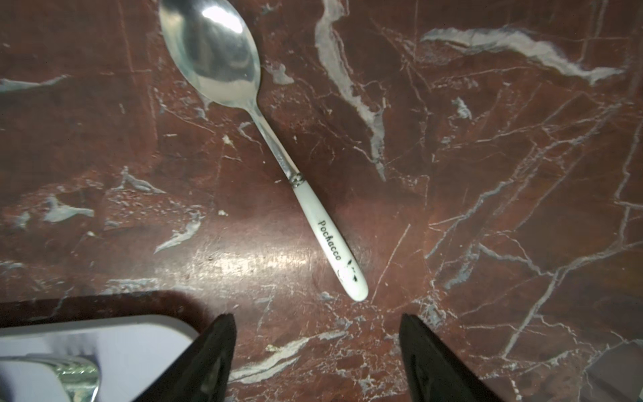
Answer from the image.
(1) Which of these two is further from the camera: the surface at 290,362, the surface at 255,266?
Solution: The surface at 290,362, by depth.
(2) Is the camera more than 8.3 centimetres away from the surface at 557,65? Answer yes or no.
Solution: yes
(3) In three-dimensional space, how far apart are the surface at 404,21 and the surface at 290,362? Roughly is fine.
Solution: Somewhere around 22 centimetres.
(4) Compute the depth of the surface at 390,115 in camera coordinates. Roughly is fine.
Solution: The surface at 390,115 sits about 13 centimetres away.
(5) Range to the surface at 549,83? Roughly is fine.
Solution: 13 centimetres, roughly.
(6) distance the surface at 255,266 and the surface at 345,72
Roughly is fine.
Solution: Around 12 centimetres.
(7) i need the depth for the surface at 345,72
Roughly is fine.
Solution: 12 centimetres or so.
